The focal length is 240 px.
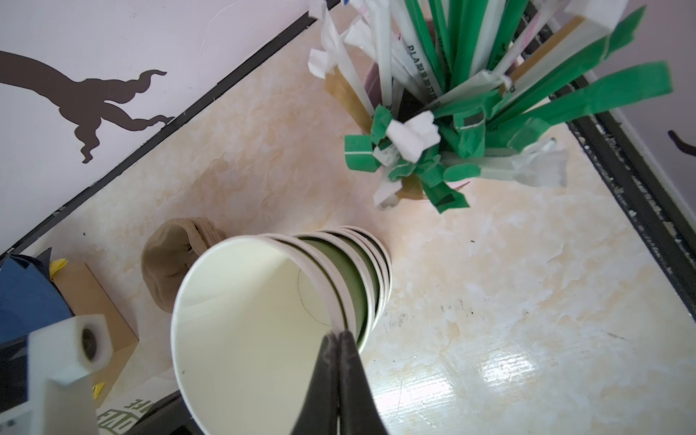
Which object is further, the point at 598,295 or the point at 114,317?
the point at 114,317

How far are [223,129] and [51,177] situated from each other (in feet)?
1.23

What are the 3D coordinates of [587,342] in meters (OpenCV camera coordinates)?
(0.259, 0.132, 0.252)

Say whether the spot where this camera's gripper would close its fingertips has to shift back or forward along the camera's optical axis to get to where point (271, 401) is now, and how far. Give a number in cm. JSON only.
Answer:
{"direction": "forward", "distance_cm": 3.4}

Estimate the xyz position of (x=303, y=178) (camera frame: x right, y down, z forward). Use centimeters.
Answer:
(-5.0, -3.7, 35.8)

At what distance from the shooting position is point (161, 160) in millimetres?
442

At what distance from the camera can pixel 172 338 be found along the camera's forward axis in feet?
0.38

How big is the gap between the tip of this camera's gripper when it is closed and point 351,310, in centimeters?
1.9

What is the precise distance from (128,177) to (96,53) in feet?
0.68

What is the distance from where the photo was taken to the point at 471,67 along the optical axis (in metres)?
0.16

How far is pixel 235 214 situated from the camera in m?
0.39

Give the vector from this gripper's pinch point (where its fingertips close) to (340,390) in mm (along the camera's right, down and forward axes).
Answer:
(2, -2, -26)

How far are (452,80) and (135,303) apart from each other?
1.891 feet

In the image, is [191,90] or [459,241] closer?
[459,241]

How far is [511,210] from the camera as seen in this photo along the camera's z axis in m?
0.28

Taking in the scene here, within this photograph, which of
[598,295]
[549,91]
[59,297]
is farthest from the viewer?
[59,297]

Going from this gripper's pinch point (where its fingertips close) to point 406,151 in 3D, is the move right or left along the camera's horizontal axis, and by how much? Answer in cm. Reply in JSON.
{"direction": "right", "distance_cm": 2.7}

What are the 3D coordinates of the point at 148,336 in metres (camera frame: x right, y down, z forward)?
(-0.331, 0.215, 0.425)

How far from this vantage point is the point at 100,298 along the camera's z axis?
17.51 inches

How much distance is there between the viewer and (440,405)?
0.947 feet

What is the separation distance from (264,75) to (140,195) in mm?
314

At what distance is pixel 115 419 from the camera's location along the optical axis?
26.5 centimetres

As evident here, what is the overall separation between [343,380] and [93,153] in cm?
62.5

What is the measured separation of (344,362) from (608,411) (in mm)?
350

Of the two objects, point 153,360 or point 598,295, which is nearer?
point 598,295

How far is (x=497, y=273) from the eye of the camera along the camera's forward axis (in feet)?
0.92

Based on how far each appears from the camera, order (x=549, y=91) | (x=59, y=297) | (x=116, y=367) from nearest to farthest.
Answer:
(x=549, y=91) → (x=59, y=297) → (x=116, y=367)
